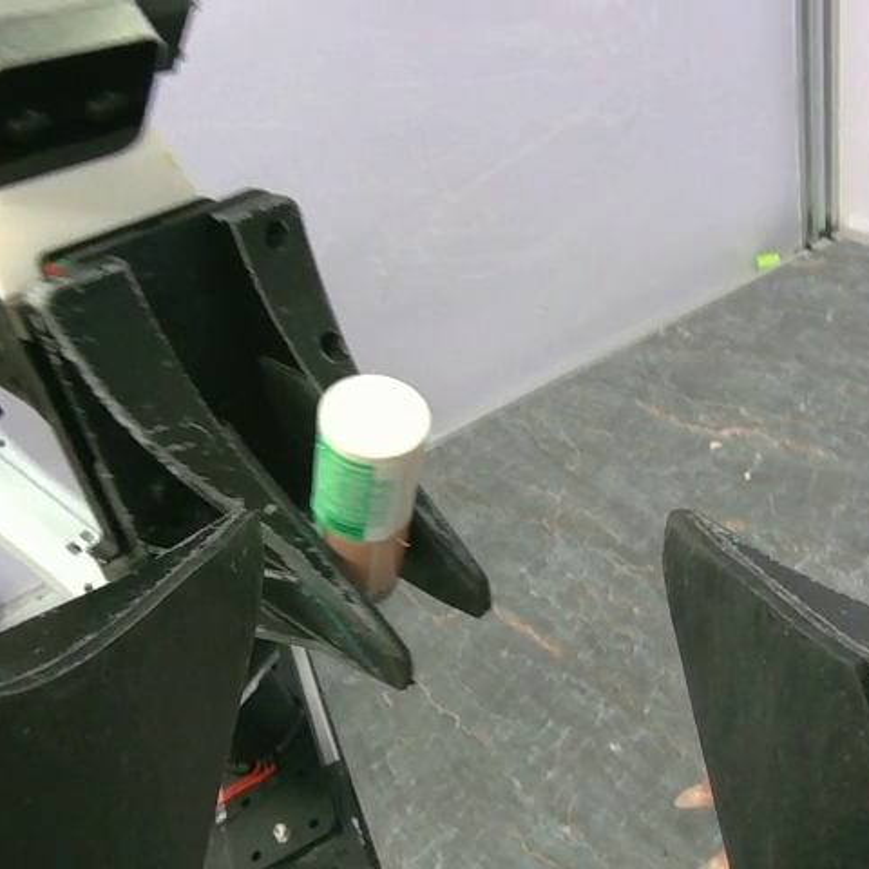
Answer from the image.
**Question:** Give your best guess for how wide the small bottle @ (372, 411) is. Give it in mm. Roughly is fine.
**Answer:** 23

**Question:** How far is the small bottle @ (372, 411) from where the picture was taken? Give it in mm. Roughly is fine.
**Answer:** 165

